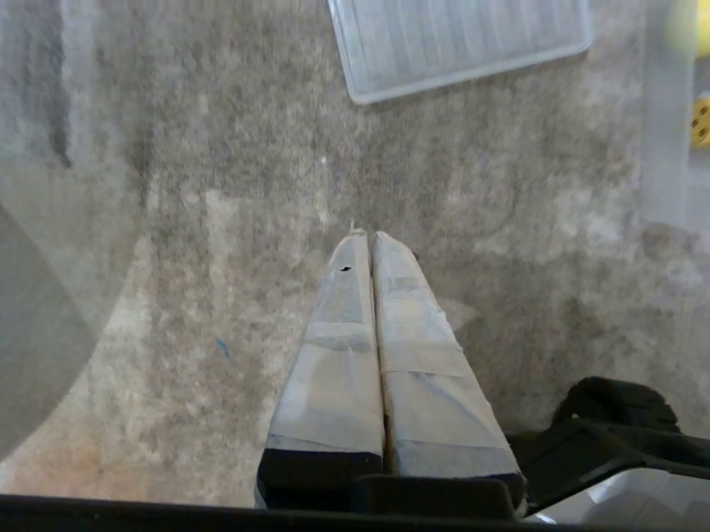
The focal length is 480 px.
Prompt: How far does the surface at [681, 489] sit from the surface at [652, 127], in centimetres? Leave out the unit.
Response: 38.9

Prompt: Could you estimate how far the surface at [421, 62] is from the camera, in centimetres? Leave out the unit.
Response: 54.0

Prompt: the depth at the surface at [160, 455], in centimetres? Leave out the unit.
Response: 57.5

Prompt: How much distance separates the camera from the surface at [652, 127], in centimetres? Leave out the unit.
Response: 55.7

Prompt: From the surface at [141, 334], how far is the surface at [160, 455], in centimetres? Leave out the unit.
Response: 15.6

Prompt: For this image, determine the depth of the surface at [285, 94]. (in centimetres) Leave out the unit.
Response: 53.7

